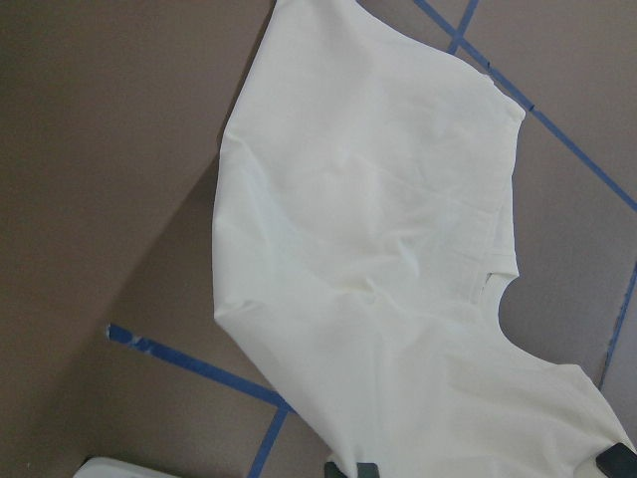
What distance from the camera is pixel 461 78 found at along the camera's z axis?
0.479 meters

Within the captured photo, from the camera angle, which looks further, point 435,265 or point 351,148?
point 435,265

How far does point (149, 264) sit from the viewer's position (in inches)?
13.97

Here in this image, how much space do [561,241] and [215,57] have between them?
1.460 feet

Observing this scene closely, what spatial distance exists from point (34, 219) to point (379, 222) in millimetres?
277

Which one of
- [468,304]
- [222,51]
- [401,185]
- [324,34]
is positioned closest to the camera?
[222,51]

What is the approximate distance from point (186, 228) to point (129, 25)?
0.515 feet

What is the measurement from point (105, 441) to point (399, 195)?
0.320 meters

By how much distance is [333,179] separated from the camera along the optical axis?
412mm

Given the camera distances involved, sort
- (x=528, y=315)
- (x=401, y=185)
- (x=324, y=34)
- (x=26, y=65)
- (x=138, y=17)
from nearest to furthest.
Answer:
(x=26, y=65)
(x=138, y=17)
(x=324, y=34)
(x=401, y=185)
(x=528, y=315)

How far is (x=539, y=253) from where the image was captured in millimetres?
542

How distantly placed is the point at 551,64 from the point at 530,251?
0.730 ft

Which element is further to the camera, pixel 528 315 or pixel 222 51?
pixel 528 315

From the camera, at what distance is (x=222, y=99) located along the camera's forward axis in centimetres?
37.6

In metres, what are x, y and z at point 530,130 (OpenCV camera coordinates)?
(0.243, -0.127, 0.530)

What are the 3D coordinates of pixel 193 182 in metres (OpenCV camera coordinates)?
(-0.100, -0.047, 0.368)

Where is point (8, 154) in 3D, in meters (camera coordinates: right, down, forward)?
(-0.212, -0.059, 0.314)

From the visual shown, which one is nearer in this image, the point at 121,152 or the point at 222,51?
the point at 121,152

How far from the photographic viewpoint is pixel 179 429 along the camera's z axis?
36.6 centimetres

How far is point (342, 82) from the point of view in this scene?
16.57 inches

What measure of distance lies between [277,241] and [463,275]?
212 millimetres

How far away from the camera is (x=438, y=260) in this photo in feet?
1.534

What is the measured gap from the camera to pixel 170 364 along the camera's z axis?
363 millimetres
